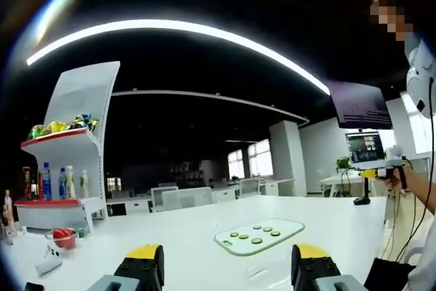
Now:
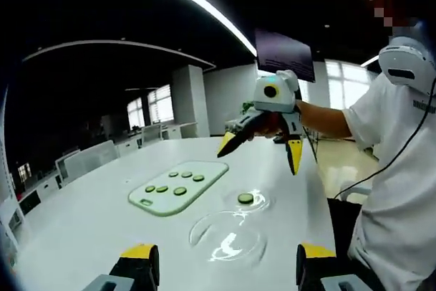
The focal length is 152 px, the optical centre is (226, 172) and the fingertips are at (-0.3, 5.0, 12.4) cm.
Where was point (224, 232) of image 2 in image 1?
[274, 276]
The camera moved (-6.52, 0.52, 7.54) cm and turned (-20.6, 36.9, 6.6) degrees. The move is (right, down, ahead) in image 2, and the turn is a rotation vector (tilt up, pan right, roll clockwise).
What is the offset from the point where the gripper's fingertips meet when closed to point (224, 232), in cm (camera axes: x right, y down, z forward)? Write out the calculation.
Match in image 1: (274, 276)
Lens distortion: too large to triangulate
Depth ~ 22.0 cm
Right of the camera ~ -0.2 cm
Down from the camera ~ 9.3 cm
From the fingertips = (right, down, depth) - fingertips = (-0.2, 9.3, 22.0) - (-0.3, 5.0, 12.4) = (0.1, 4.3, 9.6) cm
Would the fingertips close on that exact spot? no
